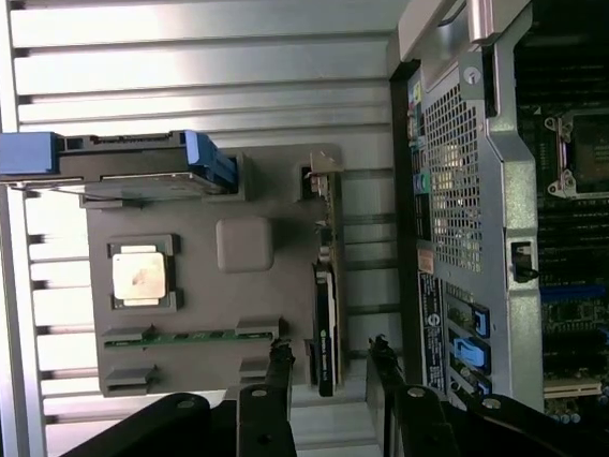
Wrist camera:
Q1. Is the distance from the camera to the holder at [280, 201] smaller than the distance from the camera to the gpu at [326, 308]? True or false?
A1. False.

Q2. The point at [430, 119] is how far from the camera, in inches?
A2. 12 in.

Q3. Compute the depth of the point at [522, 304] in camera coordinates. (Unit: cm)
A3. 20 cm.

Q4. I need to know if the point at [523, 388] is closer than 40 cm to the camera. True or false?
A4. True.

